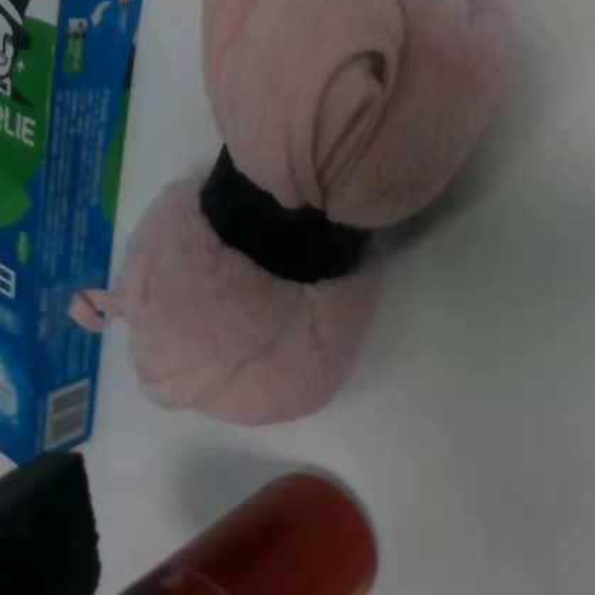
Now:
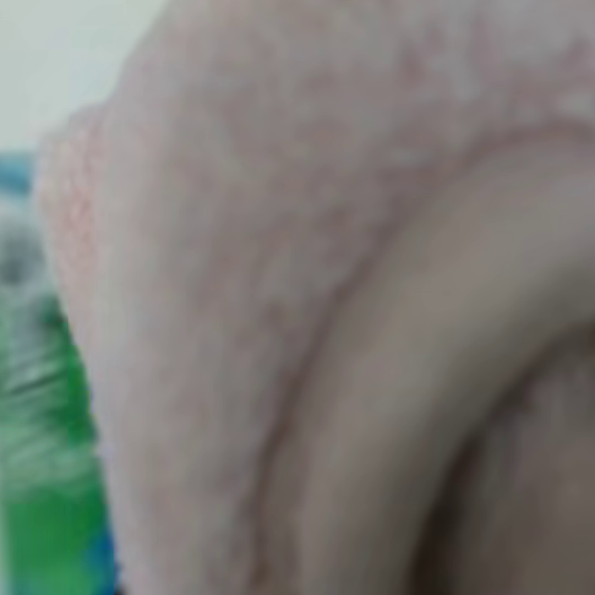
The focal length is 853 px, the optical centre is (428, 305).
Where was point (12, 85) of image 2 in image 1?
out of view
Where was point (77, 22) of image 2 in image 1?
out of view
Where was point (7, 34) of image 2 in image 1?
out of view
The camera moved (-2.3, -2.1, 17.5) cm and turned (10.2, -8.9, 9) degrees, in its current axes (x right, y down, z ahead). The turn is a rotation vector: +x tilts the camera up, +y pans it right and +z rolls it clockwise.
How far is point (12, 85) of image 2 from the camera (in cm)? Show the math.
In image 1: out of view, so can't triangulate
Estimated depth ≈ 25.0 cm
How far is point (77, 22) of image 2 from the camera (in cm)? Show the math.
In image 1: out of view, so can't triangulate
Estimated depth ≈ 22.9 cm
